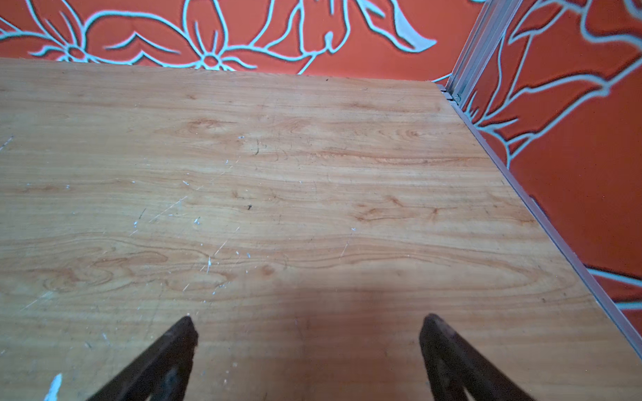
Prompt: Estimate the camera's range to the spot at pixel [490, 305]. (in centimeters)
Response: 18.9 cm

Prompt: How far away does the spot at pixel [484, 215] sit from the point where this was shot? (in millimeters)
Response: 244 mm

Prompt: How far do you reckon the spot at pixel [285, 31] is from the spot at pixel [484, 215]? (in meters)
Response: 0.385 m

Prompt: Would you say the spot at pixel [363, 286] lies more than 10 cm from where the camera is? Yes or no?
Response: yes

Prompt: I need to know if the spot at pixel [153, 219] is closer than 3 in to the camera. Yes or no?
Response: no

